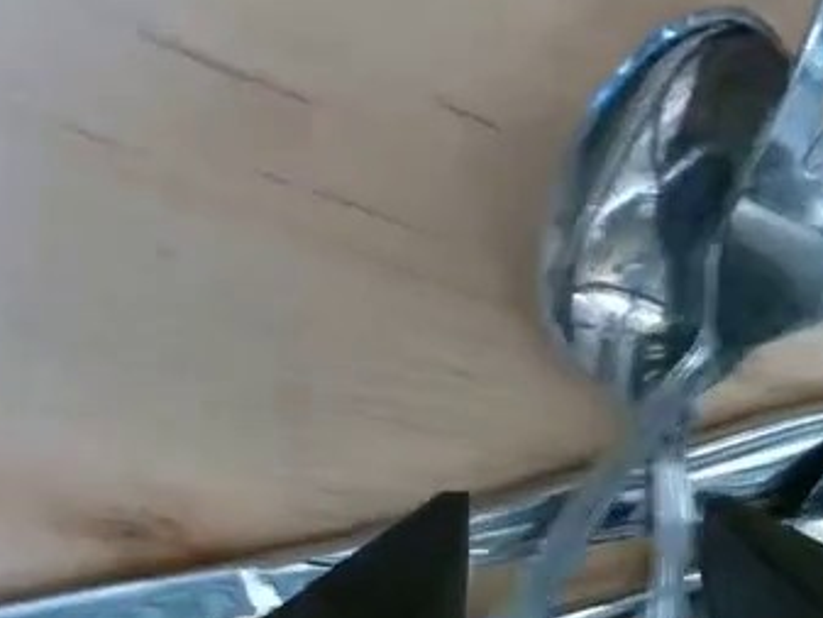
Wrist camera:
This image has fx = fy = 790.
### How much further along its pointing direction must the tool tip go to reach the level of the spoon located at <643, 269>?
Along the tool axis, the spoon located at <643, 269> sits beyond the tool tip by 19 millimetres.

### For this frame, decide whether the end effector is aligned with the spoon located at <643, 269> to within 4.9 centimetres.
yep

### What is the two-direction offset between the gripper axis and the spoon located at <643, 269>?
The alignment correction needed for the spoon located at <643, 269> in gripper coordinates is 9 millimetres to the right and 33 millimetres up.

